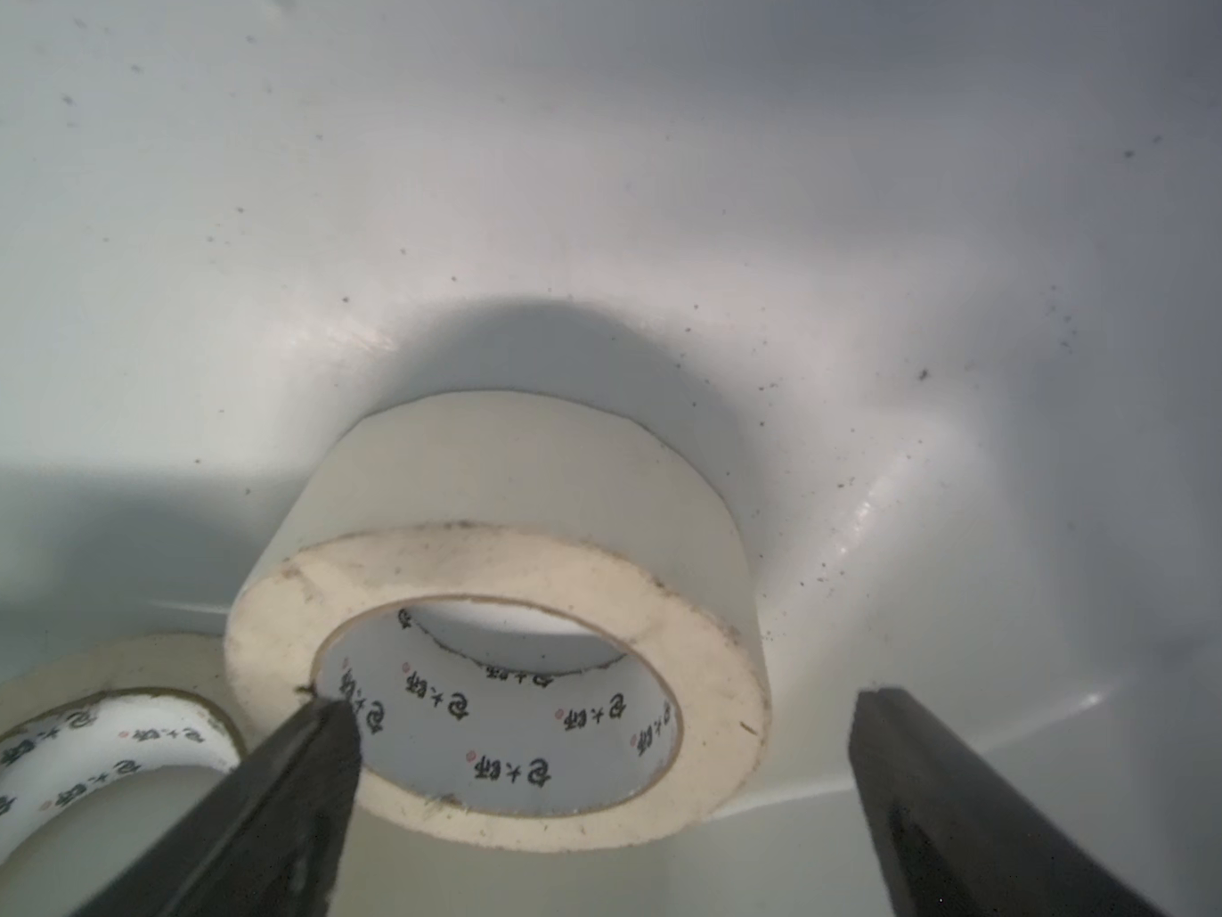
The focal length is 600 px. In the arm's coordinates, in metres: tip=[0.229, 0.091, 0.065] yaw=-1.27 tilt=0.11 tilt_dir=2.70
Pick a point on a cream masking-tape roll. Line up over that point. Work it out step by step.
Cream masking-tape roll: at (501, 585)
Where the gripper would land: (601, 645)
Gap right in the image ≈ -0.017 m
Gap up in the image ≈ 0.015 m
Image right, in the arm's axes = (cos(yaw), sin(yaw)) = (cos(-1.27), sin(-1.27)) = (0.296, -0.955)
Image up, in the arm's axes = (-sin(yaw), cos(yaw)) = (0.955, 0.296)
Move = gap right · image right + gap up · image up = -0.017 · (0.296, -0.955) + 0.015 · (0.955, 0.296) = (0.009, 0.021) m
Target = tip + move = (0.229, 0.091) + (0.009, 0.021) = (0.238, 0.112) m
Length of the move = √(0.009² + 0.021²) = 0.023 m
Lined up before moving (within 0.02 m)? 0.023 ≥ 0.02, so no
